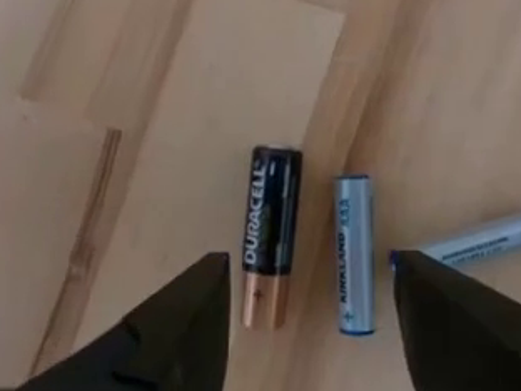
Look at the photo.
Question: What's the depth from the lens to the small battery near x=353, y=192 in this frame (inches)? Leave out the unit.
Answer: 5.6

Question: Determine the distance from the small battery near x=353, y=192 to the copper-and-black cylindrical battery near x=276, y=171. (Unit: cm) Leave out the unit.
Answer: 2.1

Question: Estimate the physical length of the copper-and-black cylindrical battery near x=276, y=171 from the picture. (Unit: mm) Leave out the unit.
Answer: 47

